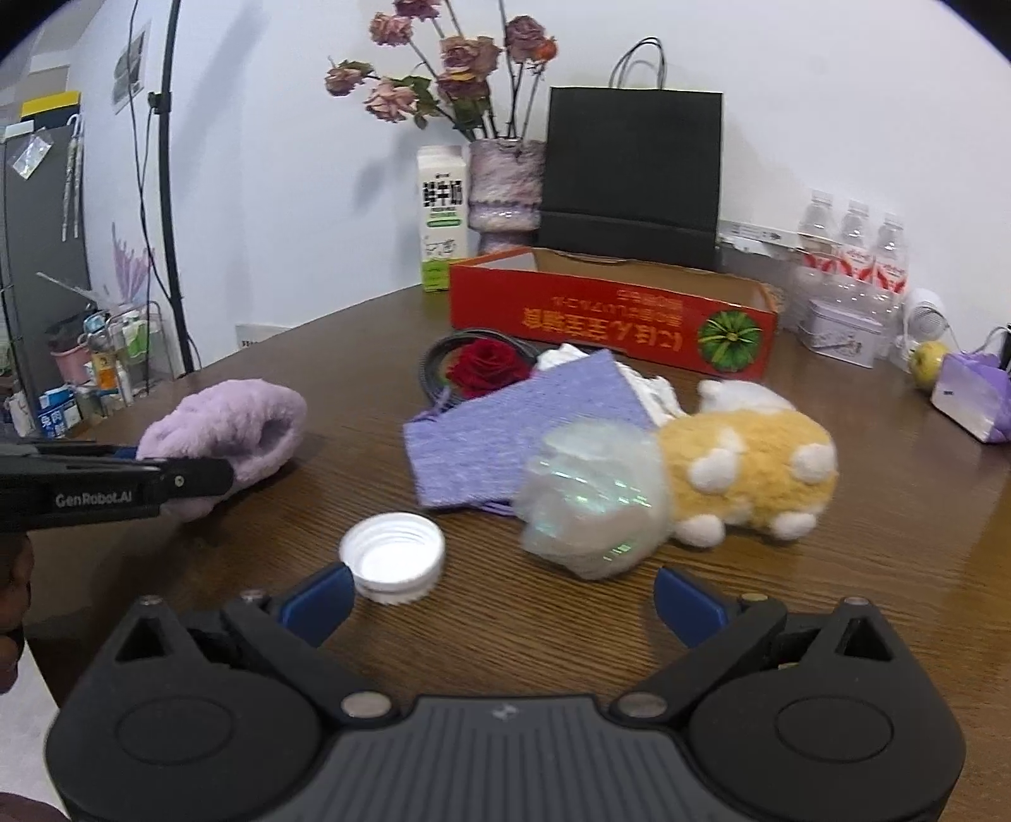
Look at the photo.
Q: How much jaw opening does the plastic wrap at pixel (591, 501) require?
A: 0.059 metres
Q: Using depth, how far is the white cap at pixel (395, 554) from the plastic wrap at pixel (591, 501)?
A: 0.078 metres
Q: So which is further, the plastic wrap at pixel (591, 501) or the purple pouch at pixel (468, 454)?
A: The purple pouch
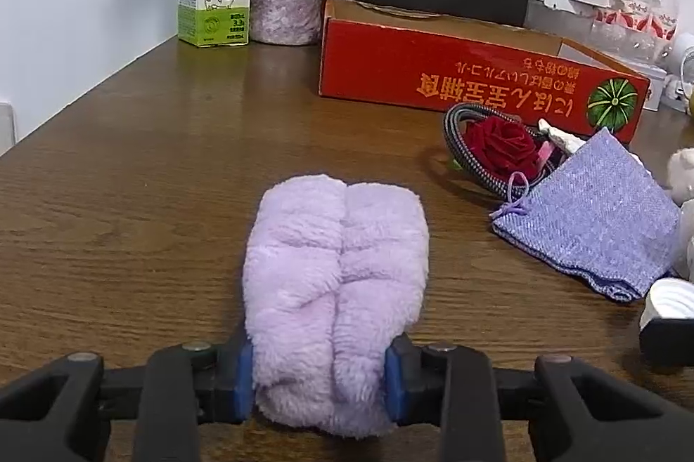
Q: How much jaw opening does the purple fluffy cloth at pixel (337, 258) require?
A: 0.045 metres
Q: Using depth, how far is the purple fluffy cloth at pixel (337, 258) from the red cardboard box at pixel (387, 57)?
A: 0.338 metres
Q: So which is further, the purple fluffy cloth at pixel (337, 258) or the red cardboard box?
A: The red cardboard box
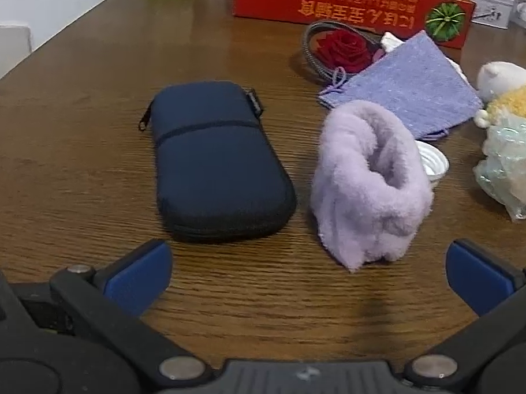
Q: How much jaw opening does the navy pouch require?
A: 0.067 metres
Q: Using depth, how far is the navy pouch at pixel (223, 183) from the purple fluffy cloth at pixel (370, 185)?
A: 0.077 metres
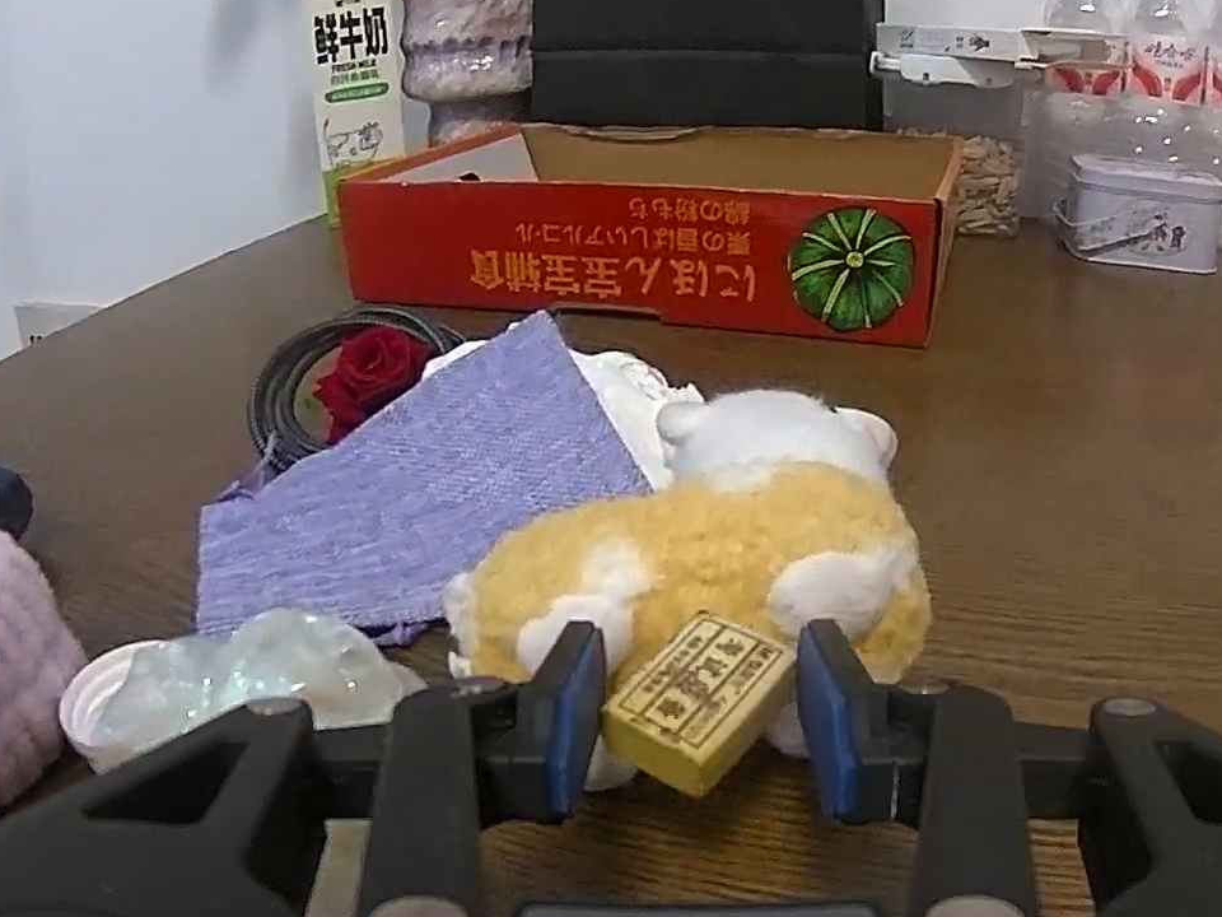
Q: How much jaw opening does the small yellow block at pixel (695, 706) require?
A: 0.020 metres
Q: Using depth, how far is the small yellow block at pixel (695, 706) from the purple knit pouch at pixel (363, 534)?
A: 0.179 metres
